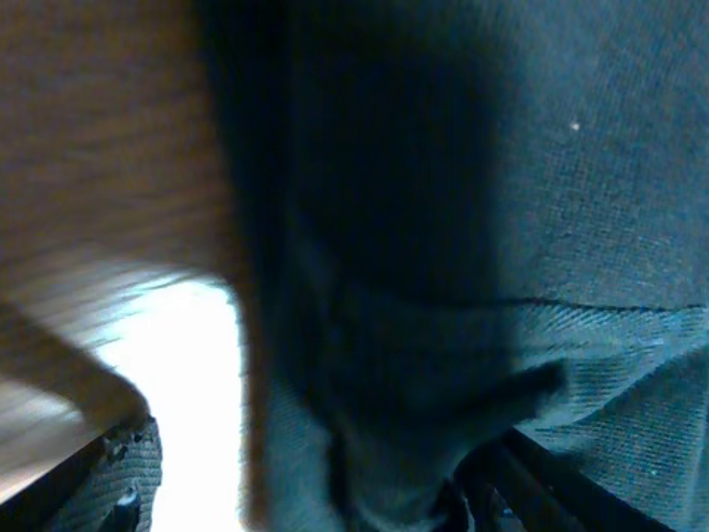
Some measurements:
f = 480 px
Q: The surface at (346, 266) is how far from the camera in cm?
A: 8.0 cm
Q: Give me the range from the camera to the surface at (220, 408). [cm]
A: 10.3 cm
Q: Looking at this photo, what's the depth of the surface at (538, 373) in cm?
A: 8.8 cm
